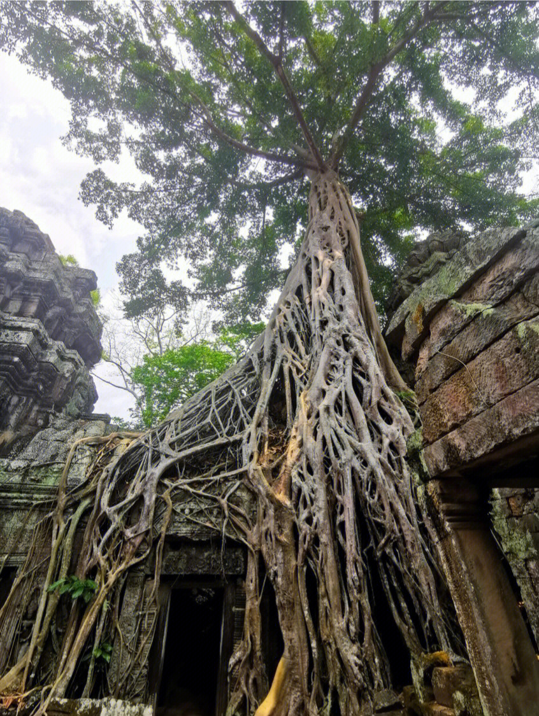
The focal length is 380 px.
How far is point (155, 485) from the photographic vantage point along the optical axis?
3.38 m

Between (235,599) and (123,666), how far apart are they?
0.90 m

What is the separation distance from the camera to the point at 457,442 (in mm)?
1232

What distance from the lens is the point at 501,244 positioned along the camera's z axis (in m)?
1.13

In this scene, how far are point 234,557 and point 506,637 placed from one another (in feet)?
8.08

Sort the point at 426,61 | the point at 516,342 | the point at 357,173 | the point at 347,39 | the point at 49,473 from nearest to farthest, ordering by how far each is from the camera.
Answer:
the point at 516,342 < the point at 49,473 < the point at 347,39 < the point at 426,61 < the point at 357,173

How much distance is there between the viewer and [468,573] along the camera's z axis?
4.07 feet

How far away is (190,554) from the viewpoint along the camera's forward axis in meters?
3.27

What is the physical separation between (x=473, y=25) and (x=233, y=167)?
418 centimetres

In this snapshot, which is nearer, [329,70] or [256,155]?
[329,70]

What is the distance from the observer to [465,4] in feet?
17.5

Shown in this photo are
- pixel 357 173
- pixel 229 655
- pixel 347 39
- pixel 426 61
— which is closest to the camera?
pixel 229 655

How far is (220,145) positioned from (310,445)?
20.1ft

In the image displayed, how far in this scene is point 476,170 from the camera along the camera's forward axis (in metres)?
7.20

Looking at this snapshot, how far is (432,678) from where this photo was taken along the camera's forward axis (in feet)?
4.84

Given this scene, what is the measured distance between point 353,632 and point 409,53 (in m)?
7.53

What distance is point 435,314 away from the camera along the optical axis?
1.42 meters

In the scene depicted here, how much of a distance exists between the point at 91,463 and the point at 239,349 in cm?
476

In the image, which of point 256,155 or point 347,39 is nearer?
point 347,39

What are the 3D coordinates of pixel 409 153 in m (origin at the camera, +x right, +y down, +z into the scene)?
(2.39, -3.49, 6.48)

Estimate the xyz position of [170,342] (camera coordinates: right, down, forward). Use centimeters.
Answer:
(-330, -53, 1268)

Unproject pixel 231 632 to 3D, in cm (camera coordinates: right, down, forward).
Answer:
(-31, 226, 314)
